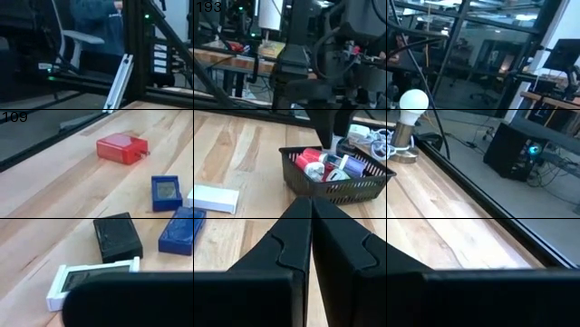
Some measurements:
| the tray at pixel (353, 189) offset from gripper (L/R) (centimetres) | right: 8 |
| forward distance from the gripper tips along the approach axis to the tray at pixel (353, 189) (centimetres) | 28 |
